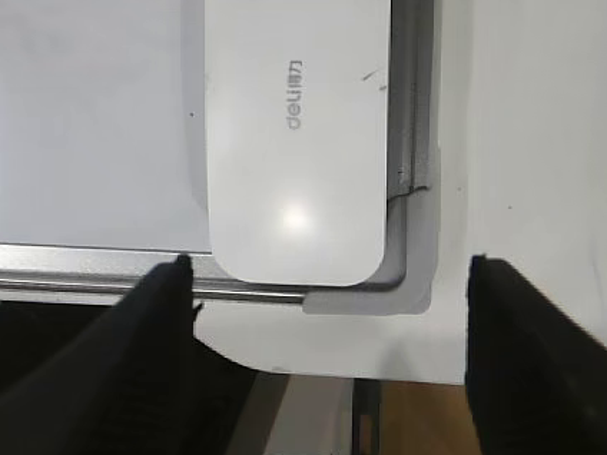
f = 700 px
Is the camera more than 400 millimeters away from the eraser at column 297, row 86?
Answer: no
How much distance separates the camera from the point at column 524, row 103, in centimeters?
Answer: 26.0 centimeters or so.
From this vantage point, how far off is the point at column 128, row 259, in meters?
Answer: Around 0.285 meters.
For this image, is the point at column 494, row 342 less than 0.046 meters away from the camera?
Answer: no
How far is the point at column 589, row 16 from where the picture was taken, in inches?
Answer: Its depth is about 9.8 inches.
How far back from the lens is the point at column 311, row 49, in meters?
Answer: About 0.225 meters.
